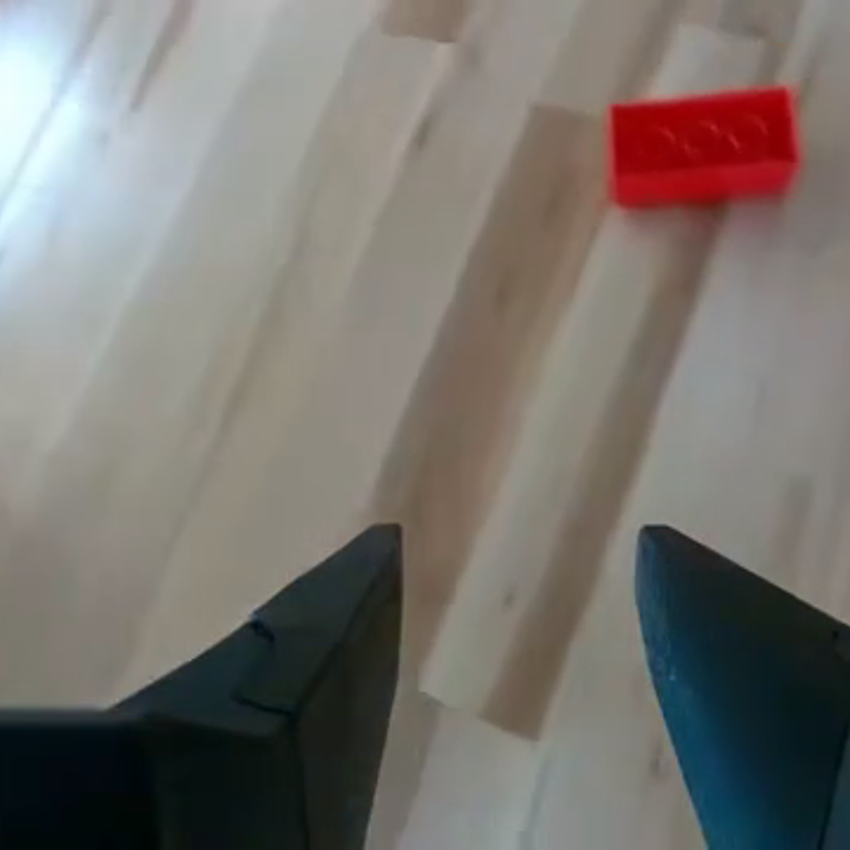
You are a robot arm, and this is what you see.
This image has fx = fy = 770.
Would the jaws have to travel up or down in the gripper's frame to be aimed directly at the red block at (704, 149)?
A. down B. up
B. up
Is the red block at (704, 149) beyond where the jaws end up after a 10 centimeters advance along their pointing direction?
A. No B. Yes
B. Yes
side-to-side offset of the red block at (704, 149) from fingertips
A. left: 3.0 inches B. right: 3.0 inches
B. right: 3.0 inches
